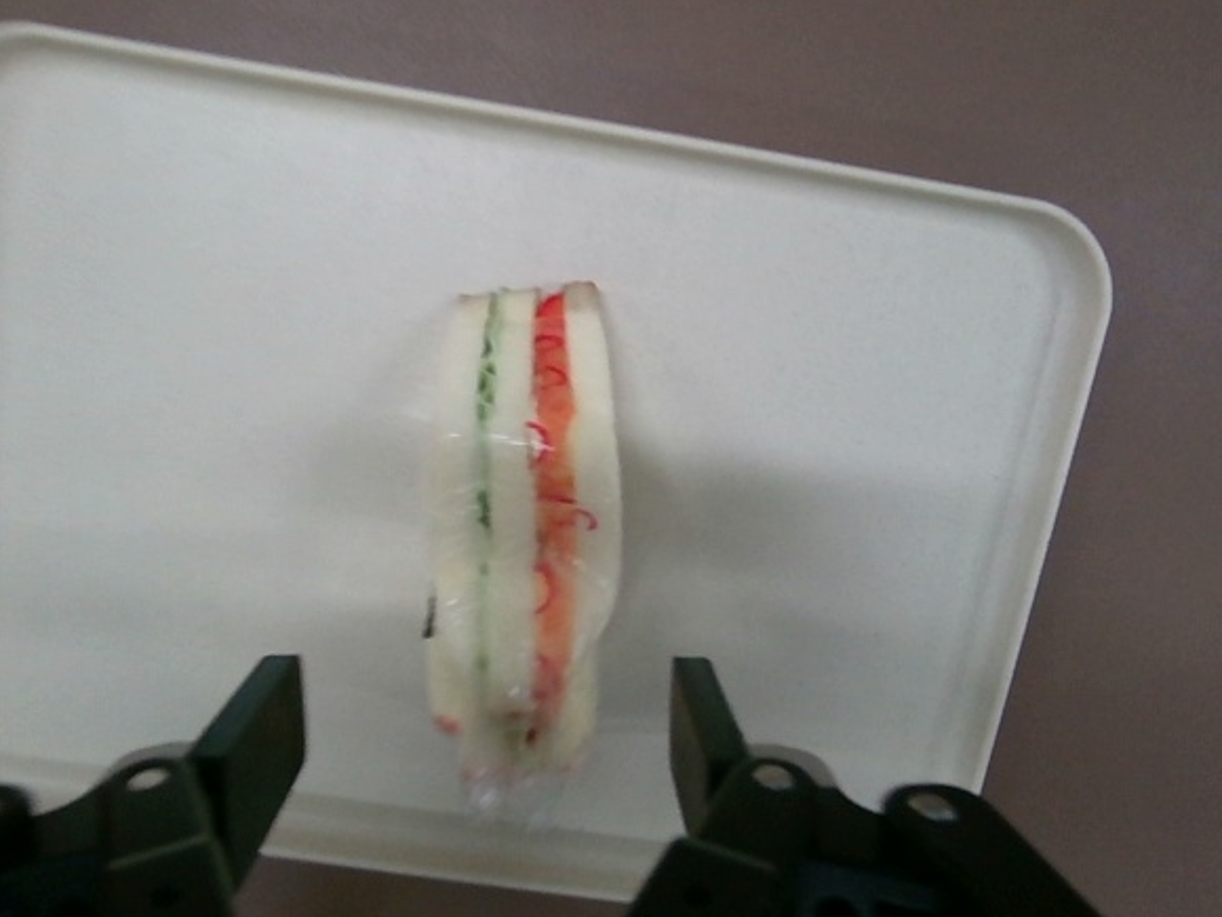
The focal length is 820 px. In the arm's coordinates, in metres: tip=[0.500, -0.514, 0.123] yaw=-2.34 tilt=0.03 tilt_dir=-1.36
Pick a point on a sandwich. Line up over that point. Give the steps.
Sandwich: at (517, 559)
Spot straight below the gripper: (504, 583)
Gap right in the picture ≈ 0.004 m
Gap up in the picture ≈ 0.006 m
Picture right, in the arm's axes = (cos(yaw), sin(yaw)) = (cos(-2.34), sin(-2.34)) = (-0.696, -0.718)
Picture up, in the arm's axes = (-sin(yaw), cos(yaw)) = (0.718, -0.696)
Move = gap right * picture right + gap up * picture up = 0.004 * (-0.696, -0.718) + 0.006 * (0.718, -0.696) = (0.002, -0.007) m
Target = tip + move = (0.500, -0.514) + (0.002, -0.007) = (0.502, -0.521) m
Distance to move = sqrt(0.002^2 + (-0.007)^2) = 0.007 m
Lined up before the move (within 0.02 m)? 0.007 < 0.02, so yes
